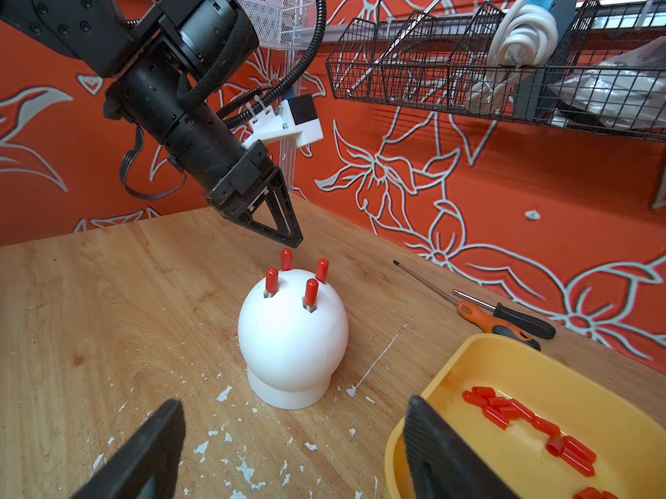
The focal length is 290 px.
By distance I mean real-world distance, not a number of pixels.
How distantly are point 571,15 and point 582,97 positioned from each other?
89 mm

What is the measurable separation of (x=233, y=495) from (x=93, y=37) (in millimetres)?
360

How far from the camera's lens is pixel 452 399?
346 mm

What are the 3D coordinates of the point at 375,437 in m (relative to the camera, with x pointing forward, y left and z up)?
(0.302, -0.040, -0.175)

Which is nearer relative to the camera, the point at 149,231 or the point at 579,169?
the point at 579,169

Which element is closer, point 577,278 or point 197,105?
point 197,105

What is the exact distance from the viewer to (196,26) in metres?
0.228

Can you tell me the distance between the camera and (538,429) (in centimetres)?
34.1

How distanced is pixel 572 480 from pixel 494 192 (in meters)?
0.406

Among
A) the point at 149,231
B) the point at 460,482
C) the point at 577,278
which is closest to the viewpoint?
the point at 460,482

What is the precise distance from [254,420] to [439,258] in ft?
1.660

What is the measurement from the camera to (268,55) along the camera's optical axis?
0.766 meters

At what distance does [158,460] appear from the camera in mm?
73

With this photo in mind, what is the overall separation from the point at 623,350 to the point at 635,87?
372 mm

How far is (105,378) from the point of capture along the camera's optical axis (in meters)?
0.292

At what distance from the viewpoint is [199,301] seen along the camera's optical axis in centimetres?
42.3

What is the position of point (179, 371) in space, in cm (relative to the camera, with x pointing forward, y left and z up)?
(31.8, 17.8, -13.1)

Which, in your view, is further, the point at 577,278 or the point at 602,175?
the point at 577,278

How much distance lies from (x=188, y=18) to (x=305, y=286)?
9.46 inches

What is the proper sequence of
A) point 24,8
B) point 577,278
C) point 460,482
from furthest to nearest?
point 577,278, point 24,8, point 460,482

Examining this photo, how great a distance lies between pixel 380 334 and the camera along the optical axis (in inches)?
17.05

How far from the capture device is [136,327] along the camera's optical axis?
360 millimetres

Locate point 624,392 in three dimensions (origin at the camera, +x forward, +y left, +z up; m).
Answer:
(0.421, -0.358, -0.166)
